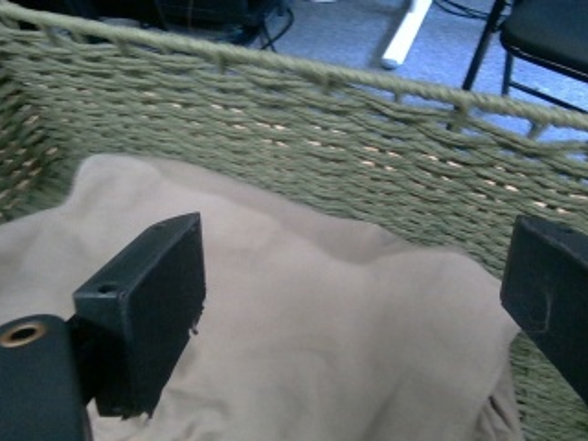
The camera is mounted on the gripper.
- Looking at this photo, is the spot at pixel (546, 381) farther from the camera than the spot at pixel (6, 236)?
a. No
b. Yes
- a. No
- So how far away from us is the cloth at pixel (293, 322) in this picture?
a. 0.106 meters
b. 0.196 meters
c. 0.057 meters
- b. 0.196 meters
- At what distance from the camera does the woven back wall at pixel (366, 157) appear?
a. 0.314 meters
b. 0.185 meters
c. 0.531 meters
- b. 0.185 meters
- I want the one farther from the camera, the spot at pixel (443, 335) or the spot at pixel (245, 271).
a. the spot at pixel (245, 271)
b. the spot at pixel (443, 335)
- a. the spot at pixel (245, 271)
